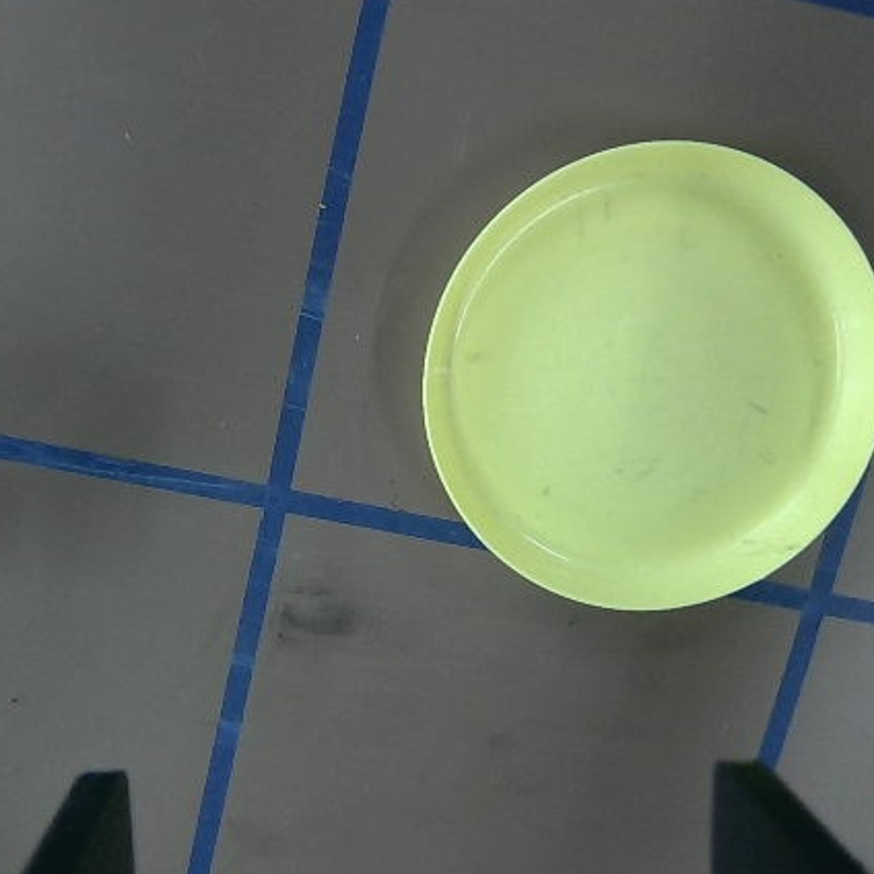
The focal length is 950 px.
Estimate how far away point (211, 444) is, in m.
0.391
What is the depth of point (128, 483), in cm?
39.3
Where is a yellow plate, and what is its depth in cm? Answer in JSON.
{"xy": [660, 372], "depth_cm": 38.8}
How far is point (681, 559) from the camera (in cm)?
39.8
